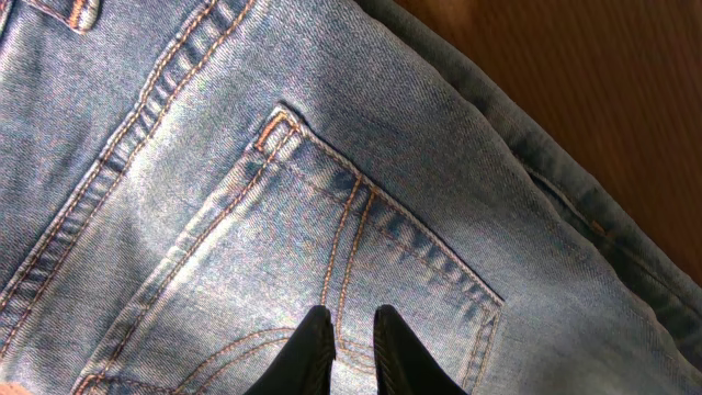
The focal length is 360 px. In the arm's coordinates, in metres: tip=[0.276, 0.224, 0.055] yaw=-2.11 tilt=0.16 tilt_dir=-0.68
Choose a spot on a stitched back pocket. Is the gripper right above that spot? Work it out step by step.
Stitched back pocket: at (298, 240)
Where the gripper would land: (349, 271)
Error right in the picture ≈ -0.017 m
Error up in the picture ≈ 0.012 m
Picture right, in the arm's axes = (cos(yaw), sin(yaw)) = (cos(-2.11), sin(-2.11)) = (-0.513, -0.858)
Picture up, in the arm's axes = (-sin(yaw), cos(yaw)) = (0.858, -0.513)
Move = error right × picture right + error up × picture up = -0.017 × (-0.513, -0.858) + 0.012 × (0.858, -0.513) = (0.019, 0.008) m
Target = tip + move = (0.276, 0.224) + (0.019, 0.008) = (0.295, 0.232) m
Distance to move = √(0.019² + 0.008²) = 0.021 m
Lined up (within 0.02 m)? 0.021 ≥ 0.02, so no
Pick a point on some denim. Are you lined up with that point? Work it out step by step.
Denim: at (271, 160)
Where the gripper would land: (349, 271)
Error right in the picture ≈ -0.023 m
Error up in the picture ≈ 0.040 m
Picture right, in the arm's axes = (cos(yaw), sin(yaw)) = (cos(-2.11), sin(-2.11)) = (-0.513, -0.858)
Picture up, in the arm's axes = (-sin(yaw), cos(yaw)) = (0.858, -0.513)
Move = error right × picture right + error up × picture up = -0.023 × (-0.513, -0.858) + 0.040 × (0.858, -0.513) = (0.046, -0.001) m
Target = tip + move = (0.276, 0.224) + (0.046, -0.001) = (0.322, 0.223) m
Distance to move = √(0.046² + (-0.001)²) = 0.046 m
Lined up (within 0.02 m)? 0.046 ≥ 0.02, so no
